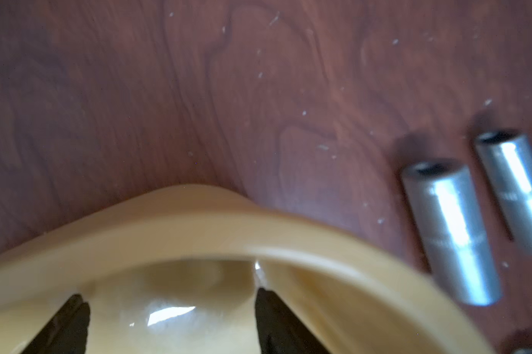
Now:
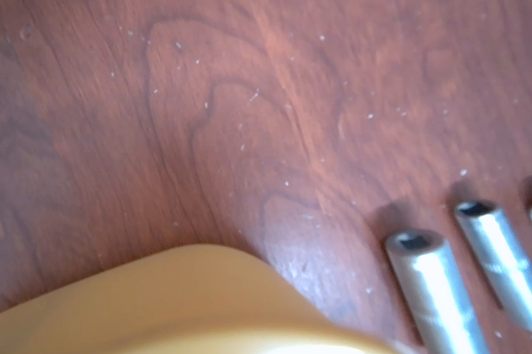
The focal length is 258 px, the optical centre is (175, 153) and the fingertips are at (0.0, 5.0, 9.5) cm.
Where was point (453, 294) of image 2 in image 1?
[466, 216]
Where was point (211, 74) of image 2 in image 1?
out of view
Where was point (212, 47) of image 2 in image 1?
out of view
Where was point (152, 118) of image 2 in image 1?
[167, 44]
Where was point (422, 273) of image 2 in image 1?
[437, 196]
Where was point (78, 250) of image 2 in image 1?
[95, 179]
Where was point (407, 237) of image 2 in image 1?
[424, 166]
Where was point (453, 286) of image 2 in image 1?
[466, 208]
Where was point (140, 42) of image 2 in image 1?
out of view
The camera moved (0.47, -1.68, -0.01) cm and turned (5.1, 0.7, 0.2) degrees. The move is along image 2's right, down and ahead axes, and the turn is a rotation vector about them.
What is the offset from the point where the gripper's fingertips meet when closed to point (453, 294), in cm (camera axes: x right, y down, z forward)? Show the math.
Match in image 1: (466, 216)
Lens distortion: small, but non-square pixels can throw off triangulation
Depth ≈ 8.7 cm
Right of the camera ≈ 9.5 cm
Down from the camera ≈ 4.5 cm
Offset = (right, down, depth) - fingertips = (9.5, 4.5, 8.7) - (0.0, 5.0, 9.5) = (9.5, -0.5, -0.8) cm
Would the fingertips close on that exact spot? no
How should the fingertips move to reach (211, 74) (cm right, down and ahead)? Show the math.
Match in image 1: out of view, so can't triangulate
Depth ≈ 9.8 cm
Right of the camera ≈ 1.4 cm
Down from the camera ≈ -2.8 cm
Offset = (right, down, depth) - fingertips = (1.4, -2.8, 9.8) - (0.0, 5.0, 9.5) = (1.4, -7.8, 0.3) cm
Would the fingertips close on that exact spot? no
